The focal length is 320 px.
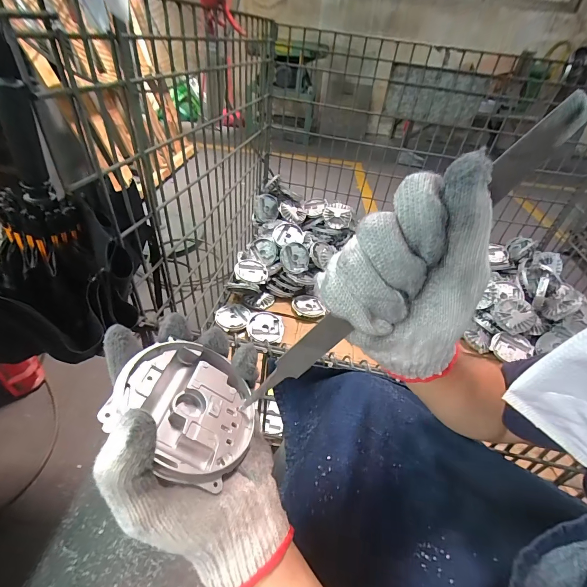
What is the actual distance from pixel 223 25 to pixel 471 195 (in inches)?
33.94

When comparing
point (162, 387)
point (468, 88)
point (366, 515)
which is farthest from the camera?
point (468, 88)

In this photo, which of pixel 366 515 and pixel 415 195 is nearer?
pixel 415 195

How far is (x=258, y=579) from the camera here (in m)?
0.207

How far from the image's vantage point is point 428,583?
0.319 meters

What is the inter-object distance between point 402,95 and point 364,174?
27.7cm

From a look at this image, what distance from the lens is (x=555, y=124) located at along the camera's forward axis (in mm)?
182

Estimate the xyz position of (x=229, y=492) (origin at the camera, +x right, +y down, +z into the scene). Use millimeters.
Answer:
(-44, 136, 219)

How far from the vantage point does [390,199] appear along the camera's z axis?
4.008 ft

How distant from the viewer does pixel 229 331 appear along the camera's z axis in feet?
3.145

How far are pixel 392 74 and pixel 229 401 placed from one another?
3.618ft

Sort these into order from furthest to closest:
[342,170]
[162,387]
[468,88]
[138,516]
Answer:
[342,170]
[468,88]
[162,387]
[138,516]

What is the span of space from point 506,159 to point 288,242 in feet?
3.150

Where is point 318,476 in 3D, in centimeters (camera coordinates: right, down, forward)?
(2.5, 18.5, 32.2)

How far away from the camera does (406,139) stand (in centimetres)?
114.9

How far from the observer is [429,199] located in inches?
7.00

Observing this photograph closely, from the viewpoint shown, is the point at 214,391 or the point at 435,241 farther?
the point at 214,391

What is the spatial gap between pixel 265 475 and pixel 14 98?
450 mm

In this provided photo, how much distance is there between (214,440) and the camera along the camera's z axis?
9.24 inches

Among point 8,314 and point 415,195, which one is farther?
point 8,314

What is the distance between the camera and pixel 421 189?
0.182m

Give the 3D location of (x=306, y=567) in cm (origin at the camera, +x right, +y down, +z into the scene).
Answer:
(1.0, 20.1, 23.3)

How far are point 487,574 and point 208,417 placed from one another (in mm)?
342
